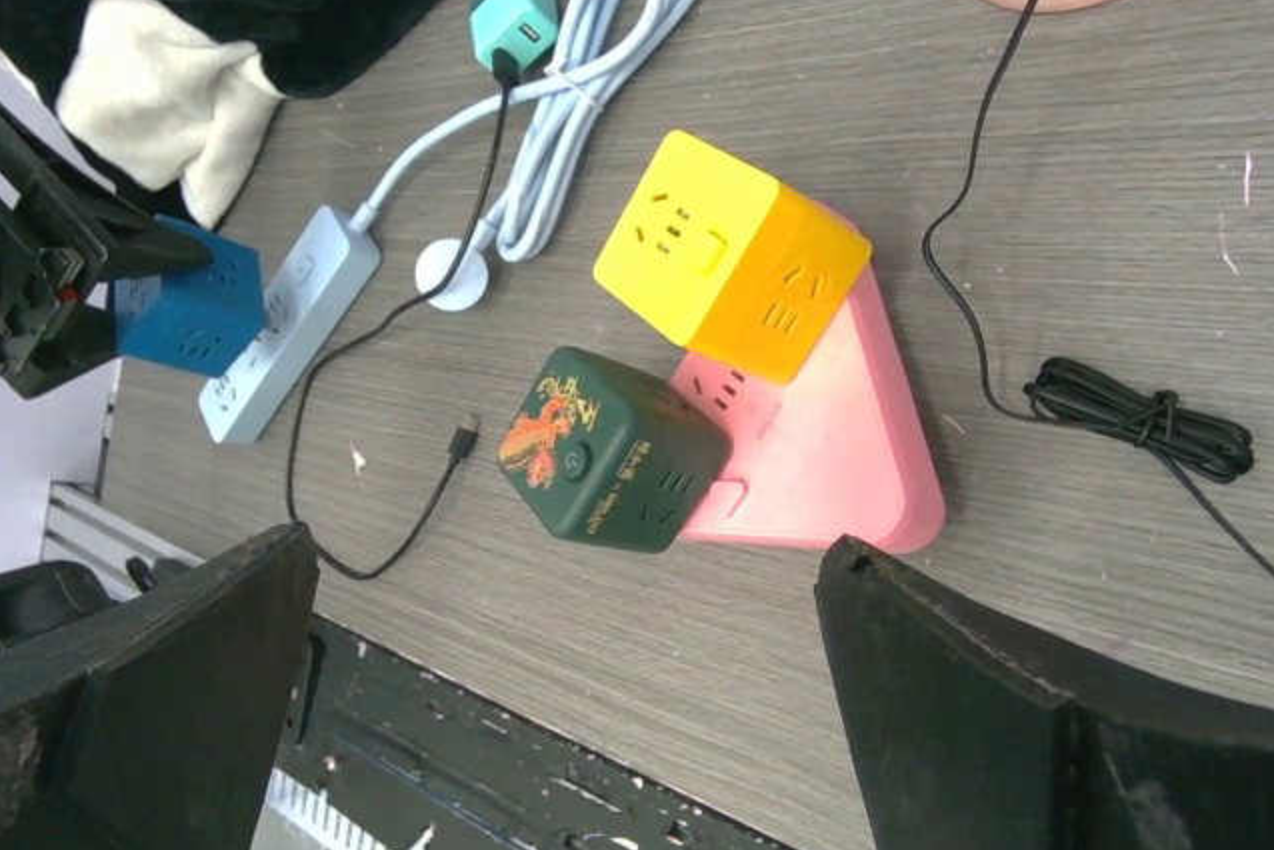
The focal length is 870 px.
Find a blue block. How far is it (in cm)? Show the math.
Position in the image: (187, 315)
Endpoints: (172, 367), (205, 231)
Apparent size = √((205 − 172)² + (367 − 231)²) = 140 px
True size ≈ 7.7 cm
Distance from the camera = focal length × true size / apparent size = 870 × 7.7 / 140 = 47.9 cm
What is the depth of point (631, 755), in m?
0.390
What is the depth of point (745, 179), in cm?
26.8
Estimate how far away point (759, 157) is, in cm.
36.8
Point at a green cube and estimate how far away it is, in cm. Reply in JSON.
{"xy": [611, 455], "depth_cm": 29.2}
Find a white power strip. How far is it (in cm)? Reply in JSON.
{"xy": [333, 259], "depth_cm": 49.9}
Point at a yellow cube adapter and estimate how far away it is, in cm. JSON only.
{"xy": [735, 261], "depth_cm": 26.6}
